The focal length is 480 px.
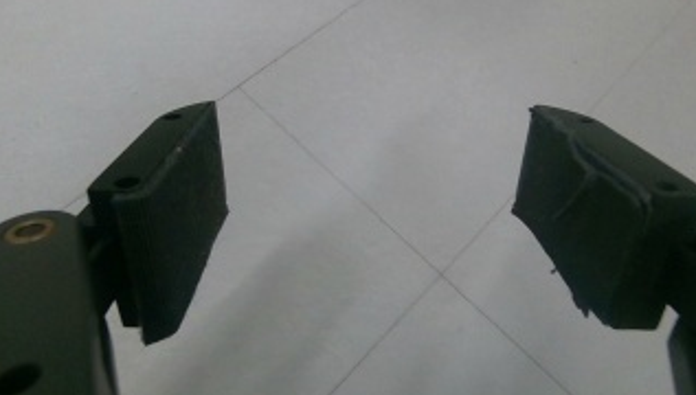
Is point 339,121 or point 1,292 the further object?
point 339,121

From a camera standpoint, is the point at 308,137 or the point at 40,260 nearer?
the point at 40,260

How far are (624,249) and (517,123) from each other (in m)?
0.093

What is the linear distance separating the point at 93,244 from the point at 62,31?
12.8 cm

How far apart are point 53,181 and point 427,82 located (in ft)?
0.412

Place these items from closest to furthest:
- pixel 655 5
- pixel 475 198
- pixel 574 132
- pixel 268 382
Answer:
pixel 574 132
pixel 268 382
pixel 475 198
pixel 655 5

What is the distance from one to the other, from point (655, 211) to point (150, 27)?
0.551 feet

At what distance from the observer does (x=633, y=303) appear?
0.264 feet

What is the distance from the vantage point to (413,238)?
5.62 inches

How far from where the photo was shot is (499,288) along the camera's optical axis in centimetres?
13.8

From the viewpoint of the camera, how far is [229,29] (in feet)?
0.567

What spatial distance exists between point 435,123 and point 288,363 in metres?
0.089

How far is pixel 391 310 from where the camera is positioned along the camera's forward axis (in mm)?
133

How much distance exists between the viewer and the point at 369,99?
0.163 meters

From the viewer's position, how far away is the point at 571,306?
0.452ft

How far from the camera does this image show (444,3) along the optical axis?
0.185 m

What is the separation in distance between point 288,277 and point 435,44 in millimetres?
102

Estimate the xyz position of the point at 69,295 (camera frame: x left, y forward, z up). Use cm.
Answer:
(3.7, 6.3, -1.3)

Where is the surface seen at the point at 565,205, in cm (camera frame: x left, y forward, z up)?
(-4.2, 9.2, -0.1)

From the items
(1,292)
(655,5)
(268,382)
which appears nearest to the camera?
(1,292)

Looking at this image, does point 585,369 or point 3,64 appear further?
point 3,64

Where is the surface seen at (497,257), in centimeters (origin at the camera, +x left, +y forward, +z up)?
(-4.4, 14.2, -1.8)

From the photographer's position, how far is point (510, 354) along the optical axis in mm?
131
